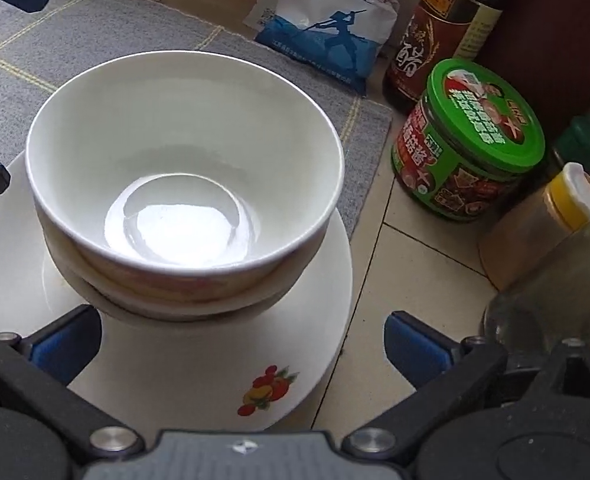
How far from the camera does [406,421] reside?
65mm

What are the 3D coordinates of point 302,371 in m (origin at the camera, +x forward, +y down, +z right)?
(0.187, 0.058, 0.004)

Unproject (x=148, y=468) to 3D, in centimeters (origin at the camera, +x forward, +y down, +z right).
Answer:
(4.9, 3.0, -1.8)

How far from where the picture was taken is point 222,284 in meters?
0.112

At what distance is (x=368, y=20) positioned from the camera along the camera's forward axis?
13.87 inches

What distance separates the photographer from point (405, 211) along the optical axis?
1.049 ft

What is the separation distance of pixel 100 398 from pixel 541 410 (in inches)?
6.65

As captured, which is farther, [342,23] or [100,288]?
[342,23]

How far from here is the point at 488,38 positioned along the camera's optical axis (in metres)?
0.317

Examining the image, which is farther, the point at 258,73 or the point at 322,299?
the point at 322,299

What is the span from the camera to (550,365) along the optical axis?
80 millimetres

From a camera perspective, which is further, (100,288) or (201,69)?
(201,69)

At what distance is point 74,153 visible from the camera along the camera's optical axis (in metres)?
0.145

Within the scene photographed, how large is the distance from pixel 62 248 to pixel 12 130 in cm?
20.7

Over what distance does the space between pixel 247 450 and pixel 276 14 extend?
15.56 inches

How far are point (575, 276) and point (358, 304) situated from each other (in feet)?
0.434

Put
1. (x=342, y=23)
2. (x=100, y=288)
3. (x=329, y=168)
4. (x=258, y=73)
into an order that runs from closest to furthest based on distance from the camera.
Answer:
(x=100, y=288) → (x=329, y=168) → (x=258, y=73) → (x=342, y=23)

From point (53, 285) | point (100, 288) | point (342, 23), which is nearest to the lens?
point (100, 288)

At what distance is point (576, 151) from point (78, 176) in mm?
318

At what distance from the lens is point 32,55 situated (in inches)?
11.58

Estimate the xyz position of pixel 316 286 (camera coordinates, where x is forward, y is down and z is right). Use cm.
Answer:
(21.8, 2.3, 1.1)

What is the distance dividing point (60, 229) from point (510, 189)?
30.4 cm

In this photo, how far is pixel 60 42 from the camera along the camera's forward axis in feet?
1.022
